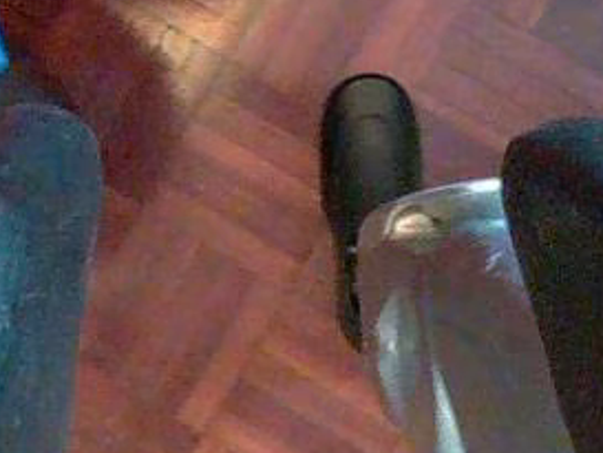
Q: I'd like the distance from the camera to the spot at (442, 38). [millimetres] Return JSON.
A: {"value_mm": 632}
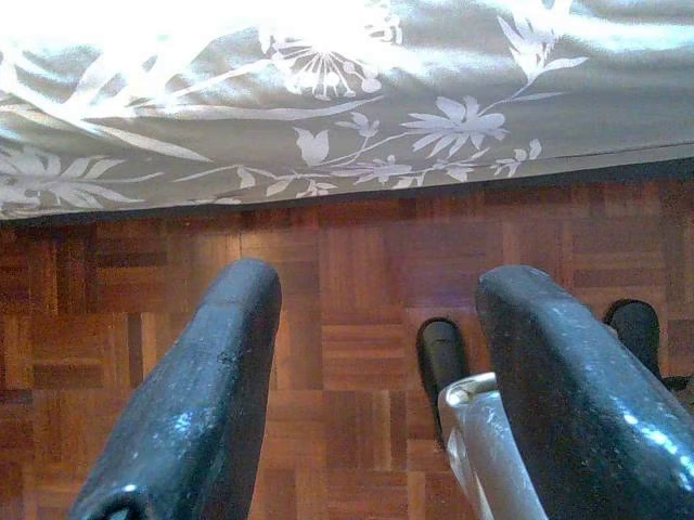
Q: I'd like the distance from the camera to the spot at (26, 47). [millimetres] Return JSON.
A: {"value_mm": 285}
